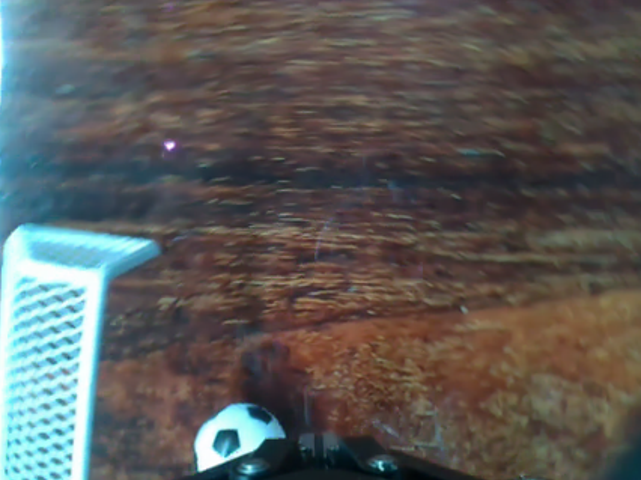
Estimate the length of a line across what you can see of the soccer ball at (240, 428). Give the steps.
Physical span: about 3.0 cm
Endpoints: (195, 446), (272, 416)
Span in the image = sqrt((272 - 195)^2 + (446 - 416)^2) = 83 px
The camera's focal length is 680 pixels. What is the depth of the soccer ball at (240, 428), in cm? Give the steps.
Distance = focal length * physical span / span in the image = 680 * 3.0 / 83 = 24.6 cm
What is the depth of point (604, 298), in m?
0.268
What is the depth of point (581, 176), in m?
0.262
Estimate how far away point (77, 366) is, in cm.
21.1
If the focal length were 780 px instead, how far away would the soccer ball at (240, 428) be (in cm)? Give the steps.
Distance = focal length * physical span / span in the image = 780 * 3.0 / 83 = 28.2 cm
